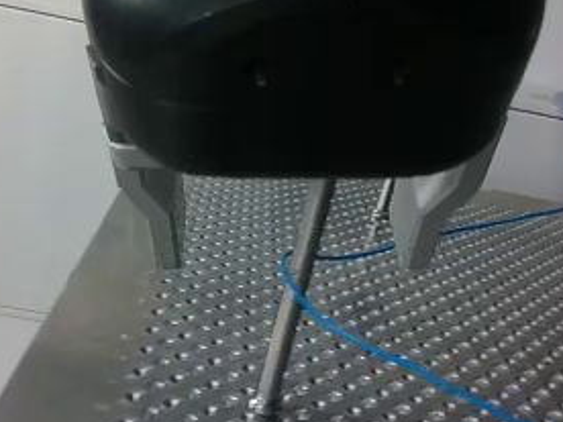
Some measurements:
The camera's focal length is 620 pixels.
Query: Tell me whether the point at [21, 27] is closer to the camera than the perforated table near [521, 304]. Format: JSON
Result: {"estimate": false}
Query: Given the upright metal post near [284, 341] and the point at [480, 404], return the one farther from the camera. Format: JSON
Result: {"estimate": "point at [480, 404]"}
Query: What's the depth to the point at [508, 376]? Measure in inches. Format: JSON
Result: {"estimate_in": 16.3}
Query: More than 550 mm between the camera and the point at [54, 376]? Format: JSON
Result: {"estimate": false}
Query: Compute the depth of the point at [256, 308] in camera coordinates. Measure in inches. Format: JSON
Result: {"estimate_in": 16.5}
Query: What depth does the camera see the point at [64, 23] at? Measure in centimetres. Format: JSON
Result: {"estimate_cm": 111.9}
